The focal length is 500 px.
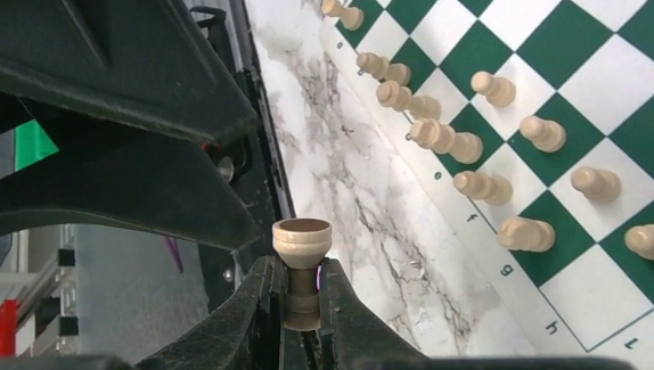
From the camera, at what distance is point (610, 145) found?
0.24m

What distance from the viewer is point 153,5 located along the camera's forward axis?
0.12 metres

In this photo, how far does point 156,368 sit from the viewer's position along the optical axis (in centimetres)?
6.9

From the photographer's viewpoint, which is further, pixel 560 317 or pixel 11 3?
pixel 560 317

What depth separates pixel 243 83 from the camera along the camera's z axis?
1.643 ft

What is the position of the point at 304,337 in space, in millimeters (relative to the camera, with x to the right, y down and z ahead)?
(-17, 118, 378)

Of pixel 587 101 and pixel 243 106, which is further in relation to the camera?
pixel 587 101

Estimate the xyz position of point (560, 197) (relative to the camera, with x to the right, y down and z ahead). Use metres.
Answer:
(0.119, 0.007, 0.253)

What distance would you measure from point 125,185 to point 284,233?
3.29 inches

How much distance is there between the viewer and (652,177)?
0.736ft

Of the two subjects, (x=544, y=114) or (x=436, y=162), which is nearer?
(x=544, y=114)

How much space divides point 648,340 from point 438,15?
22.4 centimetres

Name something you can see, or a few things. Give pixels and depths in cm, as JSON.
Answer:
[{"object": "board", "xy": [632, 42], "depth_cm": 24.0}]

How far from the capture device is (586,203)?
0.798 feet

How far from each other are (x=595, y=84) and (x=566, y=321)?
11.9cm

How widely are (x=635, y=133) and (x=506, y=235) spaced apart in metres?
0.08

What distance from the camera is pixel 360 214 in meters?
0.36

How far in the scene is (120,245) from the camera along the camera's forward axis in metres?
0.68
